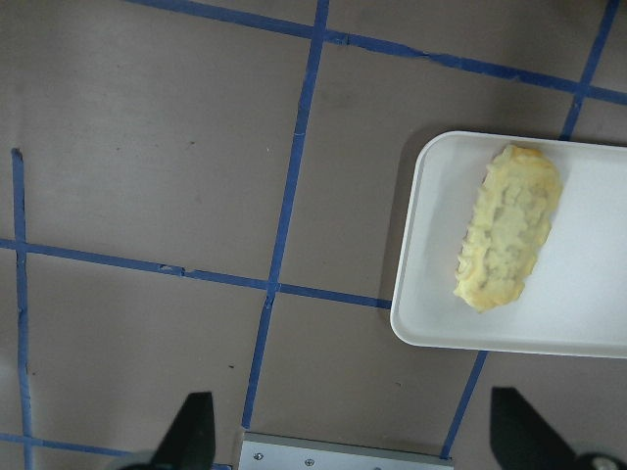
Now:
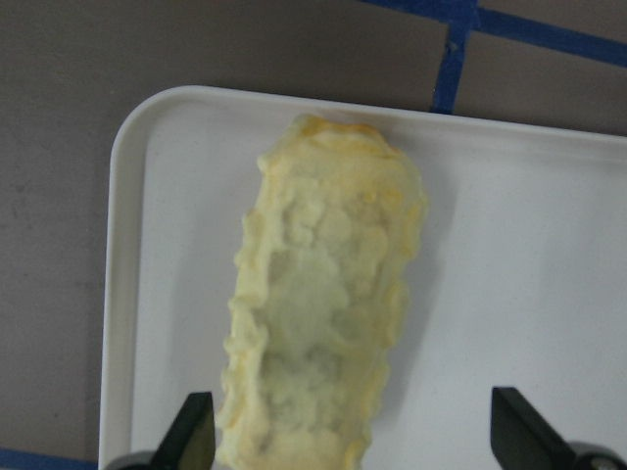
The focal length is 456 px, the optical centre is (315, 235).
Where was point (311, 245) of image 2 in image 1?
[513, 204]
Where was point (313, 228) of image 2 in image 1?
[514, 198]
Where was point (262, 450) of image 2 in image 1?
[481, 288]
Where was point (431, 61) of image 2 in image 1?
[565, 113]
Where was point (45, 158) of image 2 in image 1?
[380, 161]
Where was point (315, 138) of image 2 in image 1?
[517, 158]
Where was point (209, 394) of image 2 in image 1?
on the gripper
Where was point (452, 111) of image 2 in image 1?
[570, 136]
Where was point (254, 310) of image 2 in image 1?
[485, 231]
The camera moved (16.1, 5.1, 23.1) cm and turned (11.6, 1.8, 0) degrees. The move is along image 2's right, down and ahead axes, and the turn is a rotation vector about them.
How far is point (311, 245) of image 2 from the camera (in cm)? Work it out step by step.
Match in image 1: (513, 204)
Lens distortion: small
With the camera's turn undone = (513, 204) rotated by (-11.6, -1.8, 0) degrees = (497, 297)
Disparity in x = 497 - 311 = 186 px
Pixels from centre = 497 - 315 = 182 px
Depth = (focal length * move right - pixels from centre * move ahead) / disparity = (456 * 16.1 - 182 * 23.1) / 186 = (7341.6 - 4204.2) / 186 = 3137.4 / 186 = 16.9 cm
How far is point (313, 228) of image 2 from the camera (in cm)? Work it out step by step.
Match in image 1: (514, 198)
Lens distortion: small
With the camera's turn undone = (514, 198) rotated by (-11.6, -1.8, 0) degrees = (498, 291)
Disparity in x = 498 - 313 = 185 px
Pixels from centre = 498 - 315 = 183 px
Depth = (focal length * move right - pixels from centre * move ahead) / disparity = (456 * 16.1 - 183 * 23.1) / 185 = (7341.6 - 4227.3) / 185 = 3114.3 / 185 = 16.8 cm
